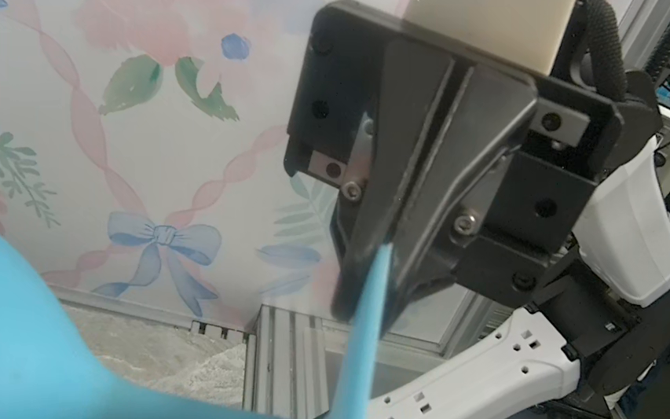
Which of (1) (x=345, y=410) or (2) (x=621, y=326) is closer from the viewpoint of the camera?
(1) (x=345, y=410)

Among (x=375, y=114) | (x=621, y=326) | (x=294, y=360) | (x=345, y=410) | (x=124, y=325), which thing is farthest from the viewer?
(x=294, y=360)

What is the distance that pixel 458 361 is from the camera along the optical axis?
0.450 m

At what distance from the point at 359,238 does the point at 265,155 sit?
528mm

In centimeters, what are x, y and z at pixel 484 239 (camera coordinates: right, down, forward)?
(4.9, 0.9, 17.6)

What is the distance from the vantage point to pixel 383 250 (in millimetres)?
109

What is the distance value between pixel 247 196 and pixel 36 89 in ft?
0.855

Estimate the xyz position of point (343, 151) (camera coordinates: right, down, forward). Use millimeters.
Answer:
(3, -19, 181)

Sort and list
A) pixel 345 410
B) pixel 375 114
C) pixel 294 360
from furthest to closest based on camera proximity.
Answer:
pixel 294 360 → pixel 375 114 → pixel 345 410

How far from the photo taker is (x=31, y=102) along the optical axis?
1.902 ft

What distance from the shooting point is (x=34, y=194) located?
638 millimetres

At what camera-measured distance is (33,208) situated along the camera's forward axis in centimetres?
64.9

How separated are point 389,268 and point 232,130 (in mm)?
529

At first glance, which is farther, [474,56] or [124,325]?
[124,325]

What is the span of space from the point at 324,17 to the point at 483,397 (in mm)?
355

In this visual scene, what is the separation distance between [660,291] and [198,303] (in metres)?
0.556

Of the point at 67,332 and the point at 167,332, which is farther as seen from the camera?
the point at 167,332

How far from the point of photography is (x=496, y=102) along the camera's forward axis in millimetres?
136

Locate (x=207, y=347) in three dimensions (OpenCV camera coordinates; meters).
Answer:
(-0.157, 0.158, 0.652)

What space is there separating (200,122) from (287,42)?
134mm

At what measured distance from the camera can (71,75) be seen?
0.566m

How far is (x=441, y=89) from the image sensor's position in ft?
0.452

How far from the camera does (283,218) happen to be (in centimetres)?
67.9
